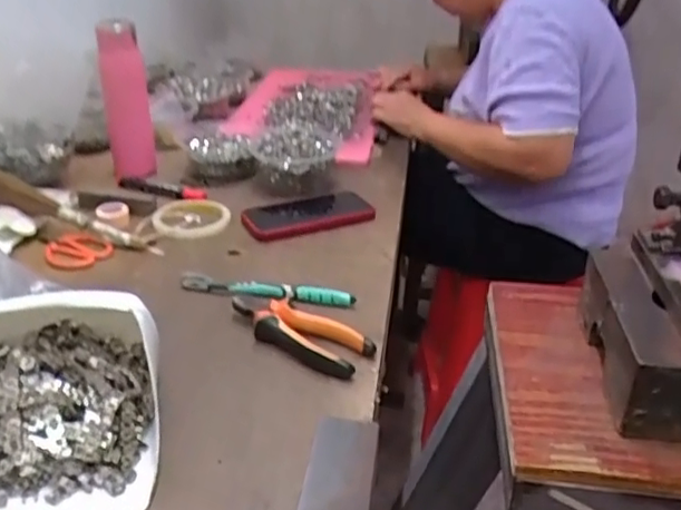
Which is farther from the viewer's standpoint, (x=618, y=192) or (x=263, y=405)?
(x=618, y=192)

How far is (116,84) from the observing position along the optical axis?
2.994ft

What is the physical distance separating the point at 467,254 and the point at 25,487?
94.9cm

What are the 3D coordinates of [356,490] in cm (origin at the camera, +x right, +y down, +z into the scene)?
(1.1, 16.6, 47.1)

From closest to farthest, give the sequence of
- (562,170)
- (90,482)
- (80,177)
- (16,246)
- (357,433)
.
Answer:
(90,482), (357,433), (16,246), (80,177), (562,170)

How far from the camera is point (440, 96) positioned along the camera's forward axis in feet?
4.864

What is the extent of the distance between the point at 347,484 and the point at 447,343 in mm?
1019

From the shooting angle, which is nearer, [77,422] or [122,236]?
[77,422]

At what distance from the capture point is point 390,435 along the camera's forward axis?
1.450 m

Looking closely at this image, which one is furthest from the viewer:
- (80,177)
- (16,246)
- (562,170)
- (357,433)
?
(562,170)

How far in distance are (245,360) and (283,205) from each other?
379 millimetres

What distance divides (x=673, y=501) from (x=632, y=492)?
3.4 cm

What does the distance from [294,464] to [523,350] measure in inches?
11.84

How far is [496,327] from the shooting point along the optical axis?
0.731 m

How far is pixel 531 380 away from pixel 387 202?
426 millimetres

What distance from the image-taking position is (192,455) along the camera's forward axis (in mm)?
498

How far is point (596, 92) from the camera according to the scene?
110.9 cm

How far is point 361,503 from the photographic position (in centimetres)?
46.1

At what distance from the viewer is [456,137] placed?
1126mm

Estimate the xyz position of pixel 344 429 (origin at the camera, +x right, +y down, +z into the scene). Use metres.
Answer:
(0.003, 0.137, 0.523)

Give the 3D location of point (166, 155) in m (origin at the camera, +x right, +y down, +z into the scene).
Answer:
(-0.260, -0.149, 0.995)

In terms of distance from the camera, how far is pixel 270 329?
62.7 cm

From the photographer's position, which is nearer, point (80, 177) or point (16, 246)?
point (16, 246)
